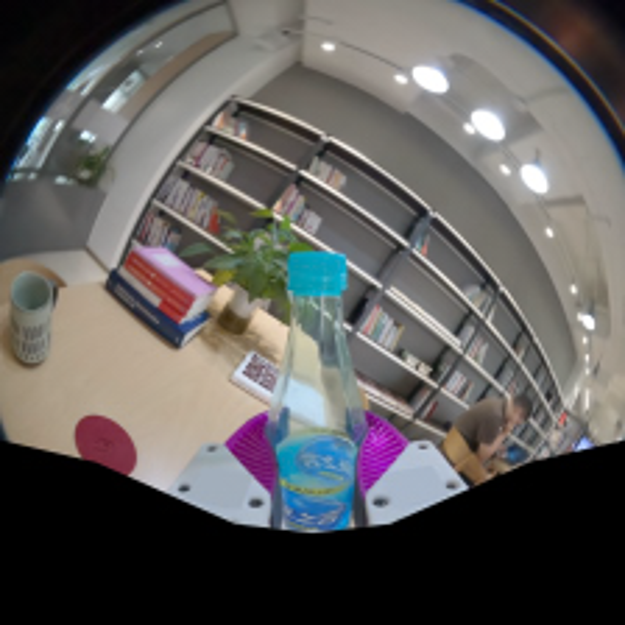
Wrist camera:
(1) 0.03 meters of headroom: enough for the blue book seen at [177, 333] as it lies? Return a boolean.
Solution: false
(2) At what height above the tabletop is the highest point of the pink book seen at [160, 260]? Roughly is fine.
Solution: 0.12 meters
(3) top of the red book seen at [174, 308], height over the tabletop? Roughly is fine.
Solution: 0.09 meters
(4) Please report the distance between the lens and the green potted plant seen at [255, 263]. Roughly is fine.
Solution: 0.56 meters
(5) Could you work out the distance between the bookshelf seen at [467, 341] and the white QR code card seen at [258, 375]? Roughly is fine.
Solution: 2.28 meters
